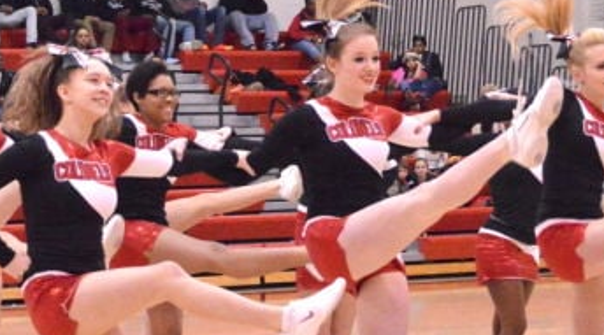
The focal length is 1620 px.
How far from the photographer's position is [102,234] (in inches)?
223

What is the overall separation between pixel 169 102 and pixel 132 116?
19 centimetres

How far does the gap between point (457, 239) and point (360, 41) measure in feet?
46.8

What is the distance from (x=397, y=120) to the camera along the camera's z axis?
6.31 metres

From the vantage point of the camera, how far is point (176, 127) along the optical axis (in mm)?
7921

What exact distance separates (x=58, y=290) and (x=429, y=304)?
36.4 ft

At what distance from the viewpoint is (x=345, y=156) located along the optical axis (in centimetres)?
604

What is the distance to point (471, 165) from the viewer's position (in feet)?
17.7

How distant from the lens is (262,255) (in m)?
7.31

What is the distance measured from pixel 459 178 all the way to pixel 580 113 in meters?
1.30

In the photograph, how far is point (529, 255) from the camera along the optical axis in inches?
340

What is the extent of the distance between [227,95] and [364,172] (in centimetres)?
1622

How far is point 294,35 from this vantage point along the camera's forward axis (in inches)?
950

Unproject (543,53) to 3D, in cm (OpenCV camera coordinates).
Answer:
(360, -170, 2445)

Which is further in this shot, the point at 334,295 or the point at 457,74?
the point at 457,74

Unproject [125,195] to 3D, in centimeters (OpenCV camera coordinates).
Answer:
(-83, 13, 760)

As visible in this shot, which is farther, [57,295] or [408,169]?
[408,169]

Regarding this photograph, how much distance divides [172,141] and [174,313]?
3.18 ft

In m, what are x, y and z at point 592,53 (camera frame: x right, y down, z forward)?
(1.16, -0.45, 6.54)

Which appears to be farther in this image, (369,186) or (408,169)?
(408,169)

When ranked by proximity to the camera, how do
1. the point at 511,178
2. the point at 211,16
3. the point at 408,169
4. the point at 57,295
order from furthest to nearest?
1. the point at 211,16
2. the point at 408,169
3. the point at 511,178
4. the point at 57,295

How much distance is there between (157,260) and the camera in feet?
24.6

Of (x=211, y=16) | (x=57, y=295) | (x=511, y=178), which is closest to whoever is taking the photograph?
(x=57, y=295)
